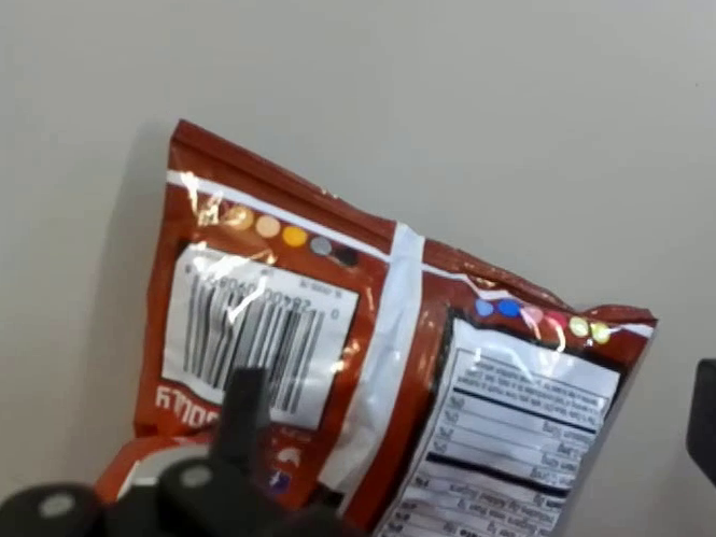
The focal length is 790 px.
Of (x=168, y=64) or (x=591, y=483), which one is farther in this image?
(x=591, y=483)

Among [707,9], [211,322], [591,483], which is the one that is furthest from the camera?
[591,483]

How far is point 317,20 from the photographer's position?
0.193 meters

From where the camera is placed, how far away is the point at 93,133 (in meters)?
0.194

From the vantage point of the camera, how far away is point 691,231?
21.5 centimetres

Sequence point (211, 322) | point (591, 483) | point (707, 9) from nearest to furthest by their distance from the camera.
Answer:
1. point (211, 322)
2. point (707, 9)
3. point (591, 483)

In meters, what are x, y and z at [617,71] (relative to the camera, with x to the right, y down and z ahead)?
(0.065, -0.049, 0.203)

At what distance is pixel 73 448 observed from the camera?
214 mm

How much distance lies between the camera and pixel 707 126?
209 millimetres

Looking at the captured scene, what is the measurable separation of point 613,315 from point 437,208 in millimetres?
55

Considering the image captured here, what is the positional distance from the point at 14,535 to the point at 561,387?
0.135 m

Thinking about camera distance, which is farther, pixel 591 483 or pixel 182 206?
pixel 591 483

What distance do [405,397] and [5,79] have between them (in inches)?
4.82

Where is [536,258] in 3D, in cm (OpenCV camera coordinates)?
(4.8, -0.2, 21.2)

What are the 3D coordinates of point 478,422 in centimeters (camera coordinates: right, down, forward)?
(2.9, 3.7, 18.6)

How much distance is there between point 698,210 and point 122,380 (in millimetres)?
161

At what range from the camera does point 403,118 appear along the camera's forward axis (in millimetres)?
200

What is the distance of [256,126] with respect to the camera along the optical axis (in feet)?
0.647

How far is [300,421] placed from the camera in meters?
0.181

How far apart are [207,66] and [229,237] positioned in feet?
0.146

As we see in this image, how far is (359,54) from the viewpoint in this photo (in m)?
0.196

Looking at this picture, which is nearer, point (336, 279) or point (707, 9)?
point (336, 279)

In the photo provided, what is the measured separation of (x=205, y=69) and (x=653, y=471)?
0.168 meters
